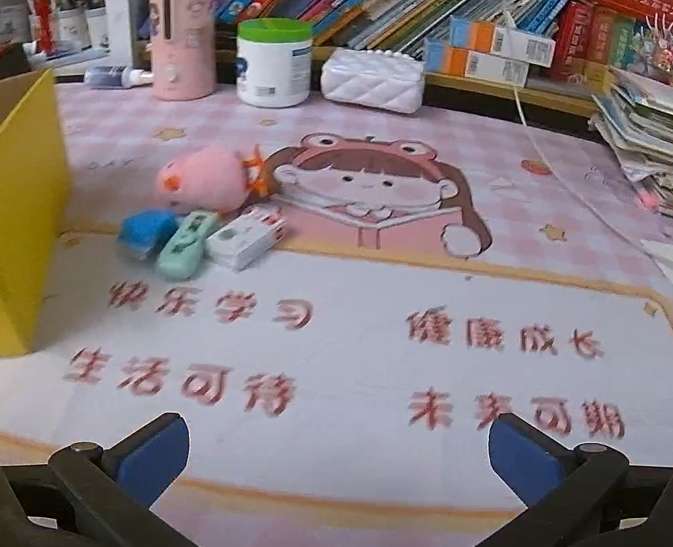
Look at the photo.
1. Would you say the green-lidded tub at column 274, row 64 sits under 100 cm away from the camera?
Yep
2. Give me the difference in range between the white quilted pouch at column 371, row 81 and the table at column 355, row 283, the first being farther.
23.4 cm
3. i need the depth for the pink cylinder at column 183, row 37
55.8 cm
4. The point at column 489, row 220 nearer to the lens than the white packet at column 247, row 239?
Nope
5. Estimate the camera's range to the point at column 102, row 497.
6.9 cm
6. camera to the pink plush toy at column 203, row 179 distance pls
37.2 cm
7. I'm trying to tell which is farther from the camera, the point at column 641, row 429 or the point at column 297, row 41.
The point at column 297, row 41
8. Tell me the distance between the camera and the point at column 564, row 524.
6.2 cm
